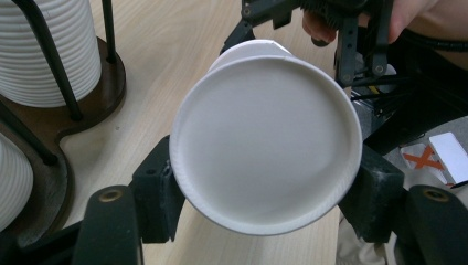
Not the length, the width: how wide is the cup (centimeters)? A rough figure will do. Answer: 6 centimetres.
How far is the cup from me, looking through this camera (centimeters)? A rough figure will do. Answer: 7 centimetres.
